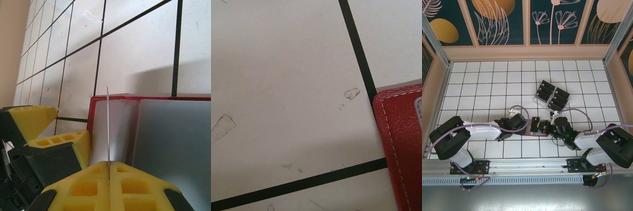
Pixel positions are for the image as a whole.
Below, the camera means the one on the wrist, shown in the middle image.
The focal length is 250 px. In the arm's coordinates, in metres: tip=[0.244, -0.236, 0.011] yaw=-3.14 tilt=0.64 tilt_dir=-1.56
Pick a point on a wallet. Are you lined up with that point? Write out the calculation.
Wallet: at (402, 138)
Where the gripper would land if lowered straight down: (303, 191)
Error right in the picture ~ 0.039 m
Error up in the picture ~ 0.021 m
Picture right, in the arm's axes = (cos(yaw), sin(yaw)) = (cos(-3.14), sin(-3.14)) = (-1.000, -0.002)
Picture up, in the arm's axes = (-sin(yaw), cos(yaw)) = (0.002, -1.000)
Move = error right * picture right + error up * picture up = 0.039 * (-1.000, -0.002) + 0.021 * (0.002, -1.000) = (-0.039, -0.021) m
Goal = tip + move = (0.244, -0.236) + (-0.039, -0.021) = (0.205, -0.257) m
Length of the move = sqrt((-0.039)**2 + (-0.021)**2) = 0.044 m
Lined up (within 0.02 m)? 0.044 >= 0.02, so no
